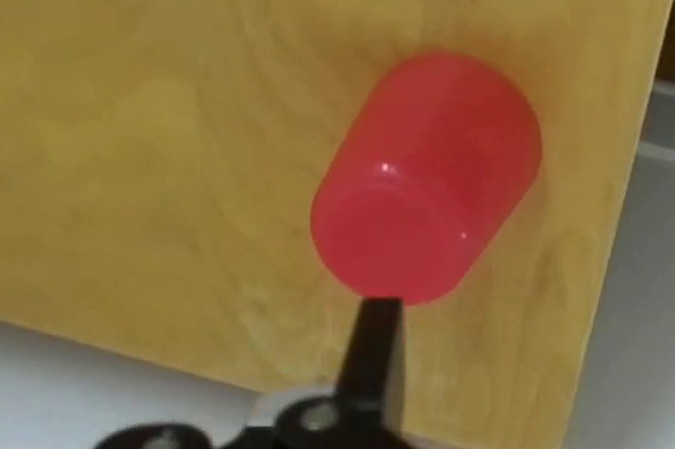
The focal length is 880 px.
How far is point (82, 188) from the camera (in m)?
0.432
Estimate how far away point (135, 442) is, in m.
0.105
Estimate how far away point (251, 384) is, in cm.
47.3
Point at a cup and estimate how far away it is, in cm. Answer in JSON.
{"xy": [428, 175], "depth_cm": 28.8}
